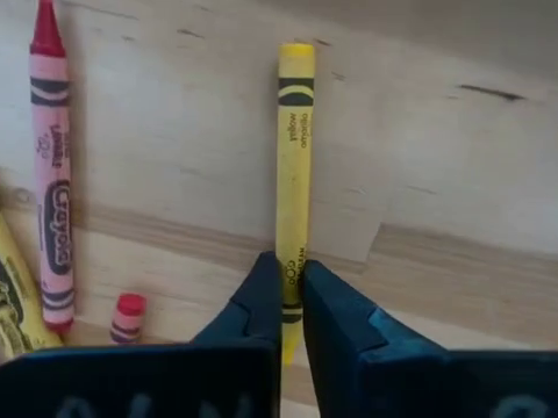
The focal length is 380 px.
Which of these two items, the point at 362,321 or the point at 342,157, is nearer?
the point at 362,321

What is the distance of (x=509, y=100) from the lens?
9.8 cm

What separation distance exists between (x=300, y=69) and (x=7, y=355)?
0.428 ft

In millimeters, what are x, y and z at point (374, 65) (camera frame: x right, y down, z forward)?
(24, -36, 96)

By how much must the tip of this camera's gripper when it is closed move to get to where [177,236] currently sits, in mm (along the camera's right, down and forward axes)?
(-37, -10, 3)

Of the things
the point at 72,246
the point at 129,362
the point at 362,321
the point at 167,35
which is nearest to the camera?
the point at 129,362

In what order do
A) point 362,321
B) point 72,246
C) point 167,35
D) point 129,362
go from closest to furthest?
1. point 129,362
2. point 362,321
3. point 167,35
4. point 72,246

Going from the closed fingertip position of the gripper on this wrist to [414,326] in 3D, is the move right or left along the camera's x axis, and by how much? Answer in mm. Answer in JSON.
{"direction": "right", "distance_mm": 37}

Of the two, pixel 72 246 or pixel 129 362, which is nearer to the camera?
pixel 129 362

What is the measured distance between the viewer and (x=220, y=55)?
95 mm

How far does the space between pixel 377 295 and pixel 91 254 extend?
90mm

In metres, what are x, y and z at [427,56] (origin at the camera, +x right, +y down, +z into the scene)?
(0.037, -0.038, 0.095)

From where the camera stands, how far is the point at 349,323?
0.228 feet

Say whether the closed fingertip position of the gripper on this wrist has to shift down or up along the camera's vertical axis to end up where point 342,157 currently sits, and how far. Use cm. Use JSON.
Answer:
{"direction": "up", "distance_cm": 3.3}

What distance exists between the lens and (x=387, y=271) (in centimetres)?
11.5

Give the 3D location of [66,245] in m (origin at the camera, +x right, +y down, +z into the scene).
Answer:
(-0.064, 0.011, 0.110)

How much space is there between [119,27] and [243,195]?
5.4cm

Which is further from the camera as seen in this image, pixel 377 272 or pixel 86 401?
pixel 377 272

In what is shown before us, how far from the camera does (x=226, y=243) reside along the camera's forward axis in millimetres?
113

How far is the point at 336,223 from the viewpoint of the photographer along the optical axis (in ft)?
0.362

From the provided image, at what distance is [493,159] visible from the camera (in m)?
0.103

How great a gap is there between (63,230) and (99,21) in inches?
2.30

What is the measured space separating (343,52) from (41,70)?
7.6cm

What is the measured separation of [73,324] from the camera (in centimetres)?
12.4

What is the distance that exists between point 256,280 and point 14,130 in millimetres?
80

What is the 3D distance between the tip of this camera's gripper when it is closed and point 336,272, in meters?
0.013

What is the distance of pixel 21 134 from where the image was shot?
0.103m
